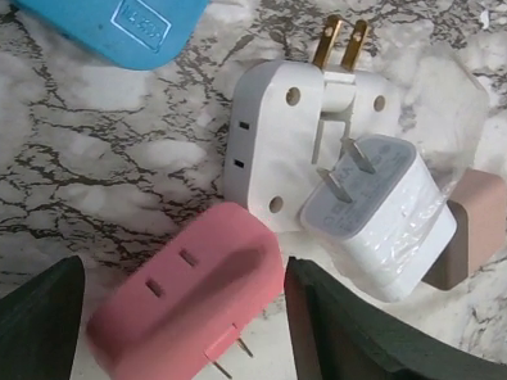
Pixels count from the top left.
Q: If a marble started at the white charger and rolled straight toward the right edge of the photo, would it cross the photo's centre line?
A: no
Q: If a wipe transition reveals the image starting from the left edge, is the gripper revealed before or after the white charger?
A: before
